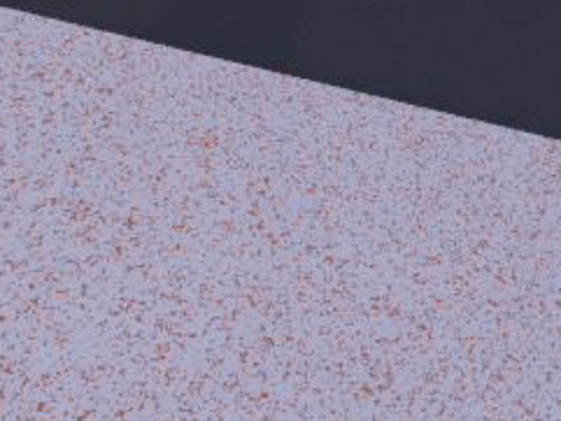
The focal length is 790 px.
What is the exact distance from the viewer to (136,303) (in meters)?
0.247

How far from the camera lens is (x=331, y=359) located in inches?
9.42

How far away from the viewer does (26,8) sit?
64.84 inches

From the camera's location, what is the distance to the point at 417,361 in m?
0.240
